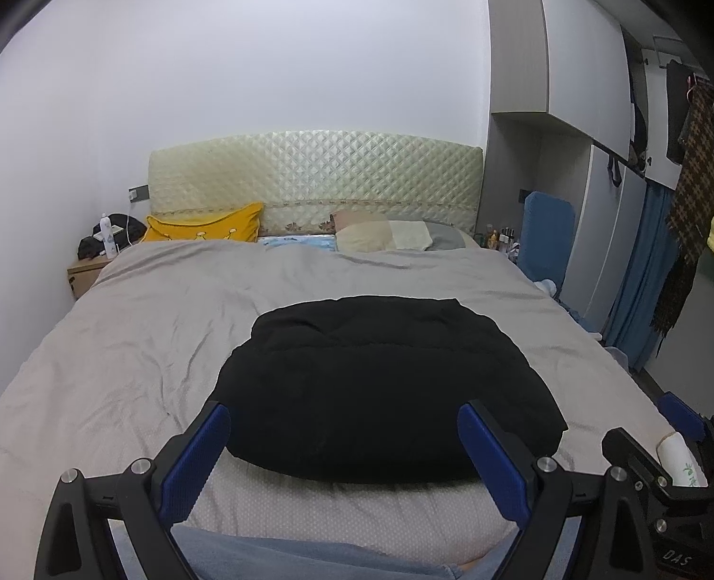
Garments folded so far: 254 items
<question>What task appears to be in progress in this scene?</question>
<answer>A black padded garment appears to be being folded on a bed.</answer>
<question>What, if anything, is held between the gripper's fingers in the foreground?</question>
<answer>The gripper does not appear to be holding anything.</answer>
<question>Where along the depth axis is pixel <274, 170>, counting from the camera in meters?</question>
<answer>1.28 meters</answer>
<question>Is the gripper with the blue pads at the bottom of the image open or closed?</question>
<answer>It is open.</answer>
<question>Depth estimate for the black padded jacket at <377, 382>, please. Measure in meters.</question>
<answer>0.34 meters</answer>
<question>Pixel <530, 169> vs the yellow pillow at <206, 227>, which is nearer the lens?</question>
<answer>The yellow pillow at <206, 227></answer>
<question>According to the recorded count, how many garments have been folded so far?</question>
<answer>254 items</answer>
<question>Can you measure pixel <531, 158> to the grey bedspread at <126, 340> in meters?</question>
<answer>2.04 meters</answer>
